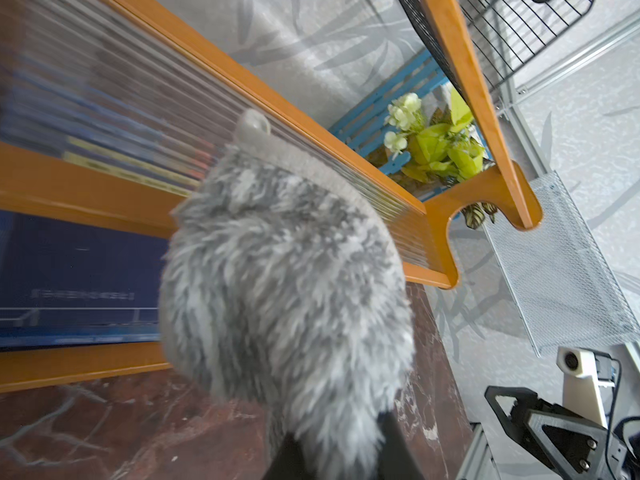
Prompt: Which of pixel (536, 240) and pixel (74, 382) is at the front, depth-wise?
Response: Going with pixel (74, 382).

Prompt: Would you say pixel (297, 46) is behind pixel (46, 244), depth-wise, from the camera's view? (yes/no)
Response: Yes.

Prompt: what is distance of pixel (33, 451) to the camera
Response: Estimated at 18.4 centimetres.

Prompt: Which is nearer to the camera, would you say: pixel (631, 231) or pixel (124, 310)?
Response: That's pixel (124, 310).

